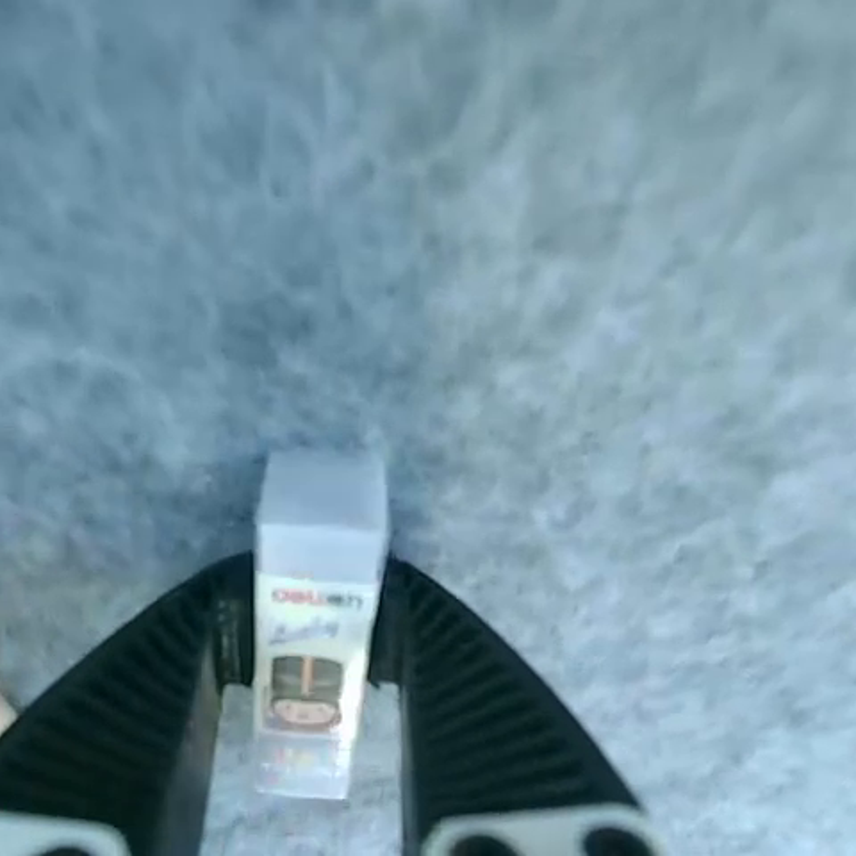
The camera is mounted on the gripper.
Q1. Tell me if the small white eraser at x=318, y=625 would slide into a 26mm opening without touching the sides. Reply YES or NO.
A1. YES

